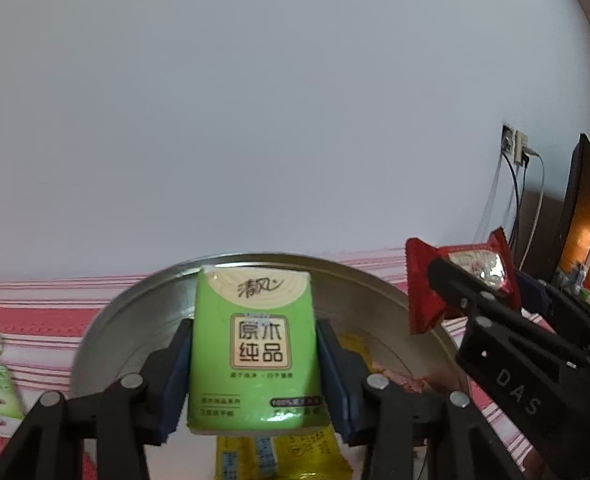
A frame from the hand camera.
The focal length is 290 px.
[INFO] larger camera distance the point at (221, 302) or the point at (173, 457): the point at (173, 457)
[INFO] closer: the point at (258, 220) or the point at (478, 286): the point at (478, 286)
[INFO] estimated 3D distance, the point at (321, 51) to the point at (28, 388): 0.493 metres
